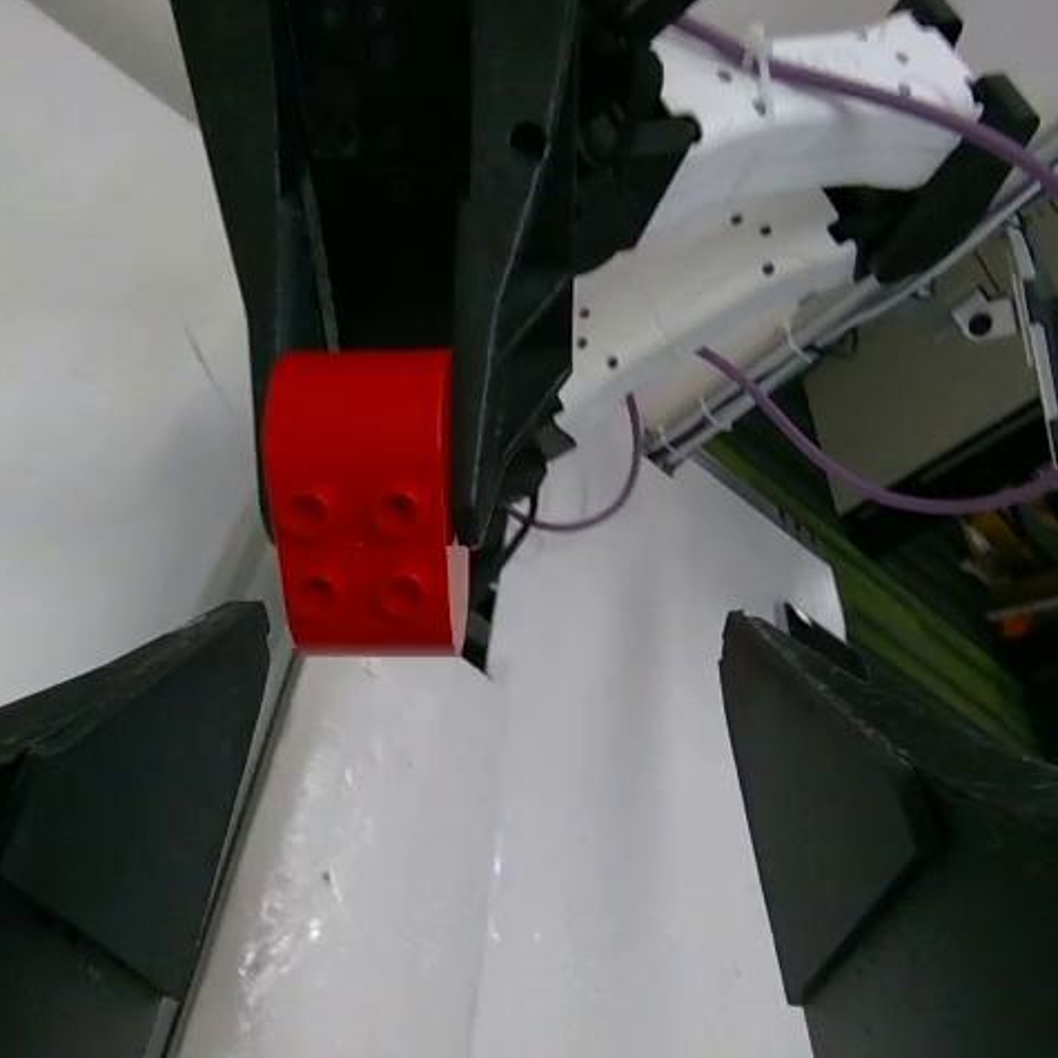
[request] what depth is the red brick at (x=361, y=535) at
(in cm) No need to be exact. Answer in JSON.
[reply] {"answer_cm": 15}
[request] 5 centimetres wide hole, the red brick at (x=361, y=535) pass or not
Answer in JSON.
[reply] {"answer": true}
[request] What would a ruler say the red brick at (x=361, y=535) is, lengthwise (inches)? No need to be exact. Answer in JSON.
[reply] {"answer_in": 2}
